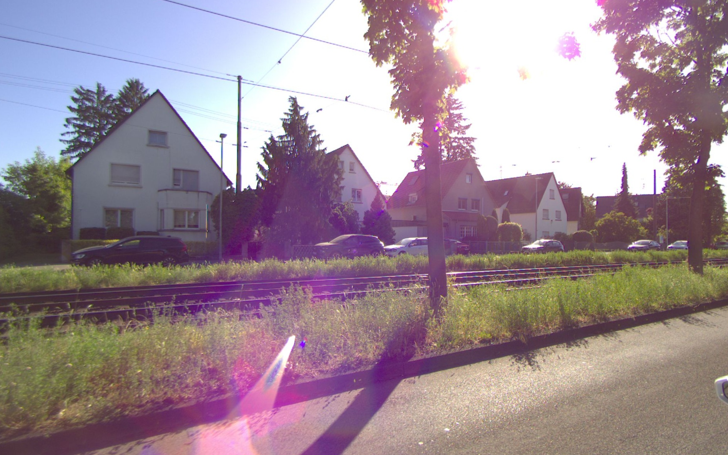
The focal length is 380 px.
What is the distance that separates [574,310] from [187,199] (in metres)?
25.4

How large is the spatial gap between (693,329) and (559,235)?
139ft

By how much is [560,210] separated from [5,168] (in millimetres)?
62583

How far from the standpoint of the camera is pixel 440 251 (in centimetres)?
626

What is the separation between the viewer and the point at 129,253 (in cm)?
1680

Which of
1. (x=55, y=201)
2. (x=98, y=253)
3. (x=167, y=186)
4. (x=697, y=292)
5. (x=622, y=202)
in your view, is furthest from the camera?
(x=622, y=202)

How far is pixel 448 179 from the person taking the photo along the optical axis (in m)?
40.1

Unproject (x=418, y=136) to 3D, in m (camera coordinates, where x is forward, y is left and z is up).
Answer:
(6.51, -0.93, 1.50)

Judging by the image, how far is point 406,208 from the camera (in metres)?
44.1

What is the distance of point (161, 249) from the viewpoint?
17.5m

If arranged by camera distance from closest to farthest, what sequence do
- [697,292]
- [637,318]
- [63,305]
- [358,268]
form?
[637,318], [63,305], [697,292], [358,268]

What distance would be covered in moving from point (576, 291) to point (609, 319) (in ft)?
2.76

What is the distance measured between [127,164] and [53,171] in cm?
1940

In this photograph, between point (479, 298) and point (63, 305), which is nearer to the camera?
point (479, 298)

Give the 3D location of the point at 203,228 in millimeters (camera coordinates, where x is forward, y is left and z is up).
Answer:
(26645, 11228, -30)

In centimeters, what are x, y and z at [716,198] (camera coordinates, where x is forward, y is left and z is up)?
(5836, -5473, 435)

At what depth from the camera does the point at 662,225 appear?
5189 centimetres

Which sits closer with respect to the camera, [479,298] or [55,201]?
[479,298]

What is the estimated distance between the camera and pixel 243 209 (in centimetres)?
2285

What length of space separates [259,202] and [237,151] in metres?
3.32

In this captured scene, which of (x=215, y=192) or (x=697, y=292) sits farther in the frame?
(x=215, y=192)

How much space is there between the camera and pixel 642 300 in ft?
24.5

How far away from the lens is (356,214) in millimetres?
34390
